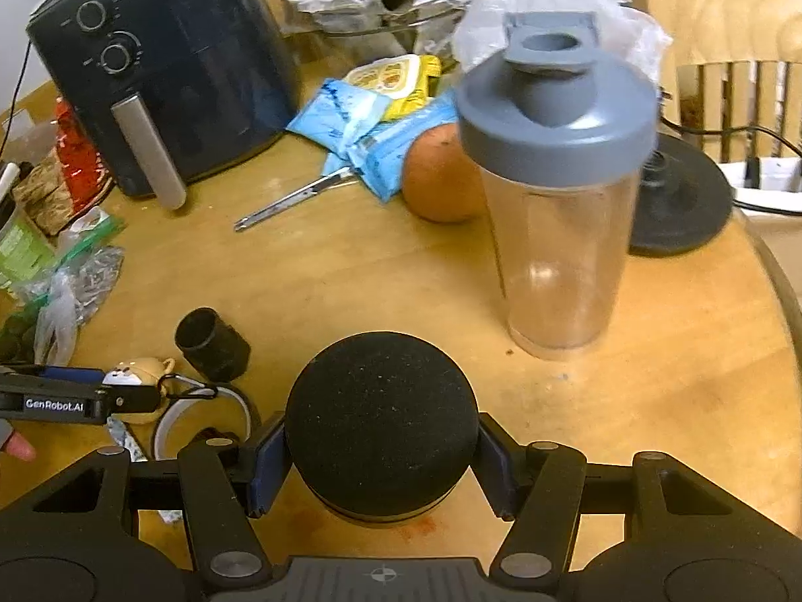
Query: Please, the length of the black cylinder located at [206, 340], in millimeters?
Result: About 60 millimeters, I think.
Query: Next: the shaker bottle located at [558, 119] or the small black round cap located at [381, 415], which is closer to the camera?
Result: The small black round cap is in front.
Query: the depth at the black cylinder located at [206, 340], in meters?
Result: About 0.351 meters.
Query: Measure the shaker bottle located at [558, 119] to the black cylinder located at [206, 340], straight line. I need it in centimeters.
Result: The distance is about 28.5 centimeters.
